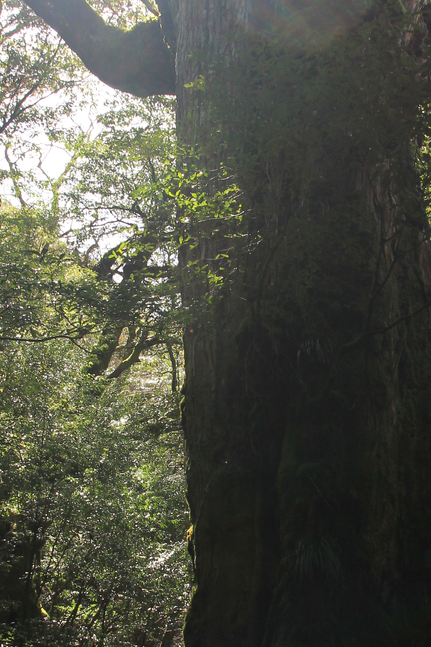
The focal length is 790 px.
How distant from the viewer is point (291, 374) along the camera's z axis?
528 centimetres

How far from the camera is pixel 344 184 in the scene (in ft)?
17.8

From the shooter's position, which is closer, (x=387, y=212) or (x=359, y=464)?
(x=359, y=464)

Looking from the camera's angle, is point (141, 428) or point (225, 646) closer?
point (225, 646)

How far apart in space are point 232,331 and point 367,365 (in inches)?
38.8

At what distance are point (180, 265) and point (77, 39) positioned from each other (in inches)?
145

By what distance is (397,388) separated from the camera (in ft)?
17.5

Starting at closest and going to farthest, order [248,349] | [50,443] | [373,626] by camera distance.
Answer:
[373,626]
[248,349]
[50,443]

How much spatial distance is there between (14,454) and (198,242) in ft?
24.1

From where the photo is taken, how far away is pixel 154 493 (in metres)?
12.7

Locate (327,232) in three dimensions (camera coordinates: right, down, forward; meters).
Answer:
(0.71, -0.57, 5.06)

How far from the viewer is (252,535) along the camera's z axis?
4.92 metres

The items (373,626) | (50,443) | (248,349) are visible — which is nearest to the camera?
(373,626)

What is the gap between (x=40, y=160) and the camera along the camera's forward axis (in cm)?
1997

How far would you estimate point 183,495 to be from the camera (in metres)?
12.6

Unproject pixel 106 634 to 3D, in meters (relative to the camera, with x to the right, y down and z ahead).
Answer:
(-1.73, 4.92, 12.13)

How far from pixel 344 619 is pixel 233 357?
1.97 metres

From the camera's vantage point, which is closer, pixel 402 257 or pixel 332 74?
pixel 332 74

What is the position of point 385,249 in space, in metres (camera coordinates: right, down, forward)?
(1.17, -0.50, 5.51)

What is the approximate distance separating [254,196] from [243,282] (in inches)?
22.0

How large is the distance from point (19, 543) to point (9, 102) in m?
10.4

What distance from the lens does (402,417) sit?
17.3 feet

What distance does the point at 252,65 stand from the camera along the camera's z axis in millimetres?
4812
